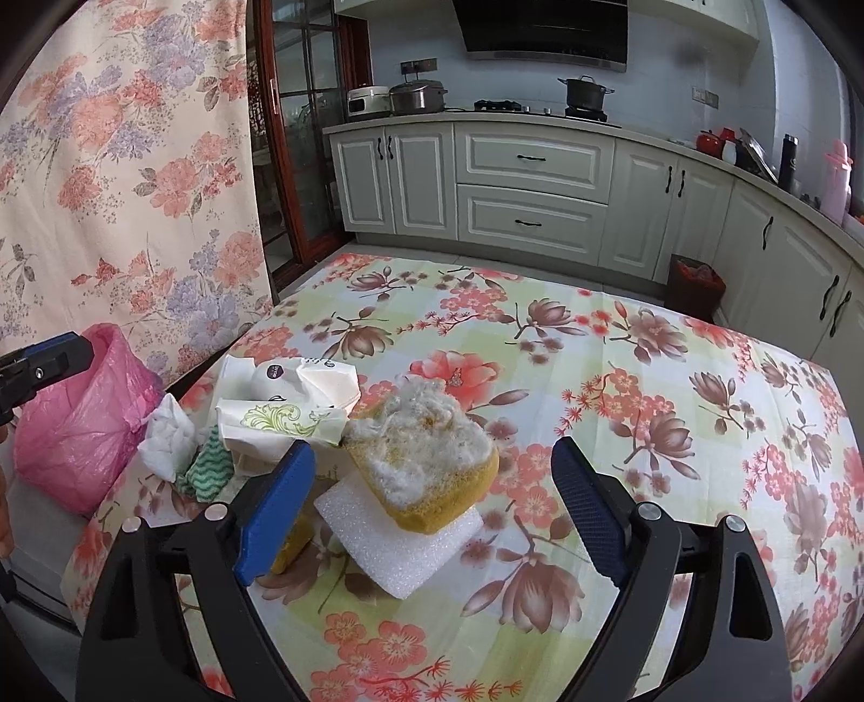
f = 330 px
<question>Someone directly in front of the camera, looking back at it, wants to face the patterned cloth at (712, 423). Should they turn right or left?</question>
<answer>left</answer>
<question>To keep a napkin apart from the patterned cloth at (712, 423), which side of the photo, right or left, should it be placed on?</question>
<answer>left</answer>
